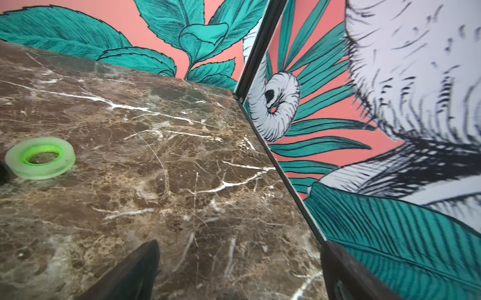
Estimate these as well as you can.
axial distance tip to the green tape roll seen at <40, 158>: 114 mm
the green tape roll seen at <40, 158> L/R: left
